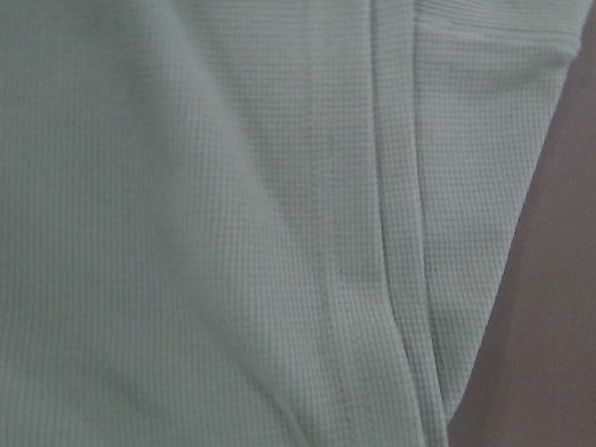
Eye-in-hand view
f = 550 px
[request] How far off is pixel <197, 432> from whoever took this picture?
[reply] Roughly 18.0 cm from the viewpoint.
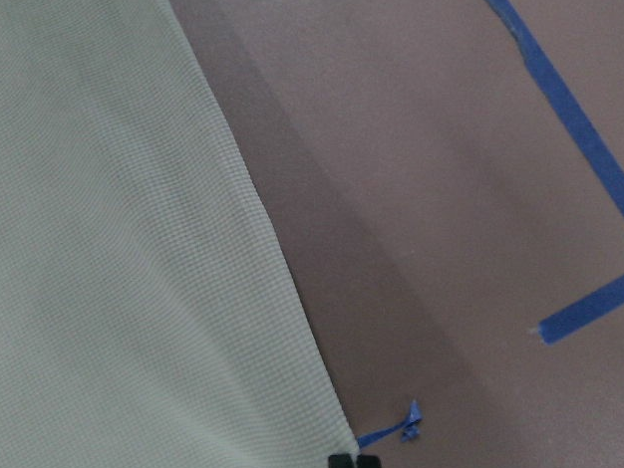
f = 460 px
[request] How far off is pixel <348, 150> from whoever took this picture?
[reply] Roughly 20.6 cm from the viewpoint.
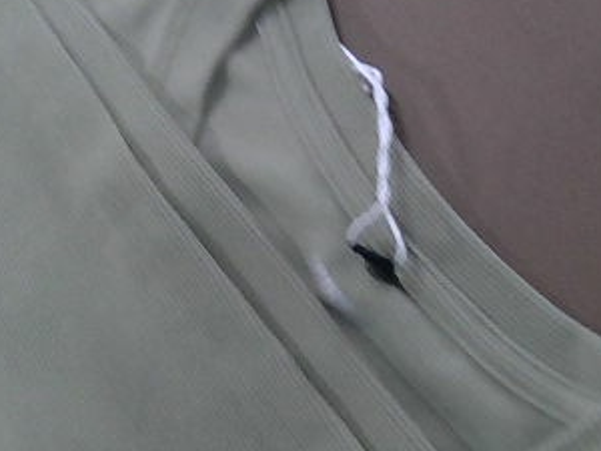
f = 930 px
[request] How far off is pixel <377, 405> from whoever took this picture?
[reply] Roughly 28.0 cm from the viewpoint.
